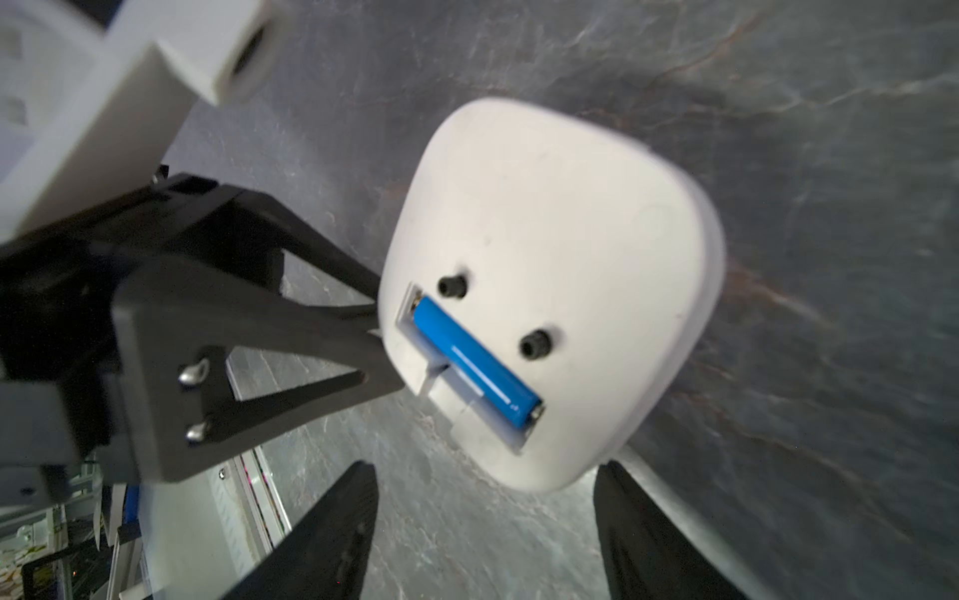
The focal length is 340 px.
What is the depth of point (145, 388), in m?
0.09
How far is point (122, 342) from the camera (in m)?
0.08
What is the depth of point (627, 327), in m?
0.07
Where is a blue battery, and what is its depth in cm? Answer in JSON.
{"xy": [511, 396], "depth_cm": 8.8}
